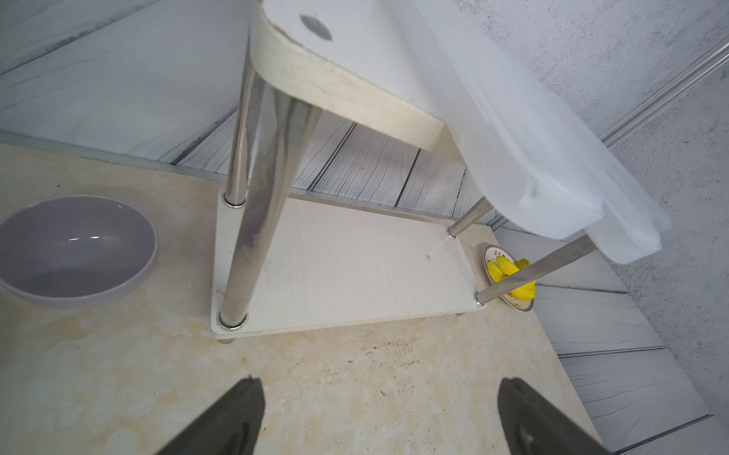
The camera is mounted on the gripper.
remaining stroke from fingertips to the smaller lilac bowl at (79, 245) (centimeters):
18.4
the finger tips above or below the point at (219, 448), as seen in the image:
above
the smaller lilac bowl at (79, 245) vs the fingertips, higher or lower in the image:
higher
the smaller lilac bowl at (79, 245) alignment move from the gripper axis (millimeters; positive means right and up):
-320, -41
